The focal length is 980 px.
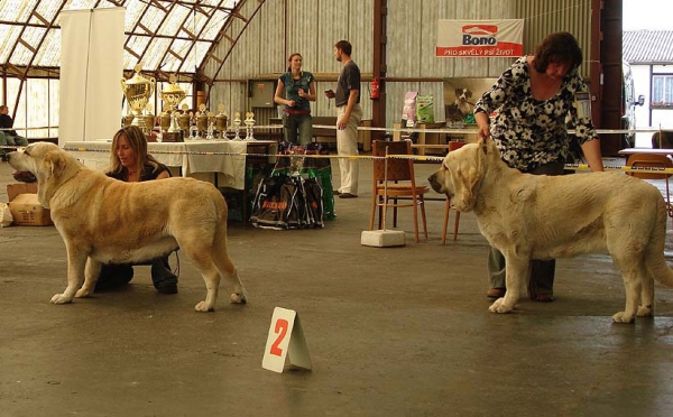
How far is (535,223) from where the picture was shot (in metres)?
5.21

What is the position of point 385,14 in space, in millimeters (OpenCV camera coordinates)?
(1176, -4689, 23578)

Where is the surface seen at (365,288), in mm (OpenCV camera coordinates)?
(179, 503, 6141)

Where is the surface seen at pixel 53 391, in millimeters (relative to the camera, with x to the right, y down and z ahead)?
(-1107, 717, 3824)

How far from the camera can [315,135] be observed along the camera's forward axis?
24.2 m

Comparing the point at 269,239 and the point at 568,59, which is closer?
the point at 568,59

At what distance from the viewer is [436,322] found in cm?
516

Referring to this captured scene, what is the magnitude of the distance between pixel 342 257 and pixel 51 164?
259 cm

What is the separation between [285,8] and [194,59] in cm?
322

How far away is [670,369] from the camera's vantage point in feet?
13.9

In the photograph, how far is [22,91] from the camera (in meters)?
22.9

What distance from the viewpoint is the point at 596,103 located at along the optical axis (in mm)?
21625

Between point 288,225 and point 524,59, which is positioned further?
point 288,225

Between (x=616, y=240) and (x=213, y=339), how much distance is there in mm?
2087

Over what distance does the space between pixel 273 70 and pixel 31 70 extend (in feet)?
21.9

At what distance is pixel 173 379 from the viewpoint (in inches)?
158

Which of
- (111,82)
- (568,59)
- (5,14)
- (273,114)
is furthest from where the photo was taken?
(273,114)

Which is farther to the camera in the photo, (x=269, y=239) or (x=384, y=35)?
(x=384, y=35)

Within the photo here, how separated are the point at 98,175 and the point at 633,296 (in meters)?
3.05

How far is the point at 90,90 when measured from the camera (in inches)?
419

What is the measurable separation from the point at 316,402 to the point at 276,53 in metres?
23.5

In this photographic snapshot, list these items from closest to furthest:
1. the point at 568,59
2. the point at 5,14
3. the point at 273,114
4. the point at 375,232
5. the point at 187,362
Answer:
1. the point at 187,362
2. the point at 568,59
3. the point at 375,232
4. the point at 5,14
5. the point at 273,114

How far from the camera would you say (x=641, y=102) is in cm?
2747
